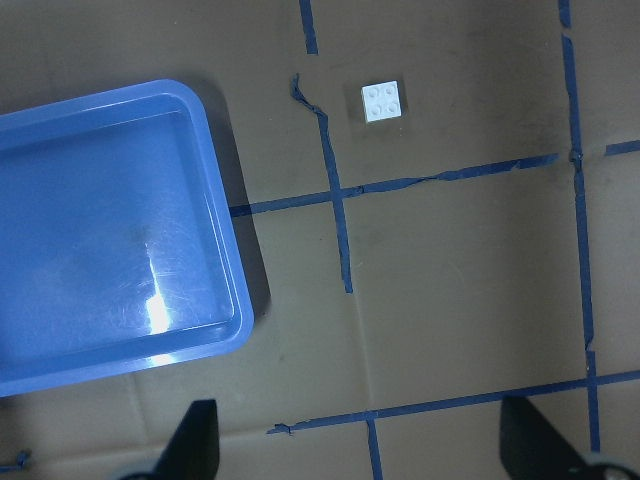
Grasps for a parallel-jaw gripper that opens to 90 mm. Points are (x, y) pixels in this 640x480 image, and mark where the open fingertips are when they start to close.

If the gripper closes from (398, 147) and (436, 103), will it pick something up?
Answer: No

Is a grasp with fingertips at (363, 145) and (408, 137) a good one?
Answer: No

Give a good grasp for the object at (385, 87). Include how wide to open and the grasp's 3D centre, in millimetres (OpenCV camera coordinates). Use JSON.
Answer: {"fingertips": [[352, 108], [408, 98]], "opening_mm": 54, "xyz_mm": [52, -127, 441]}

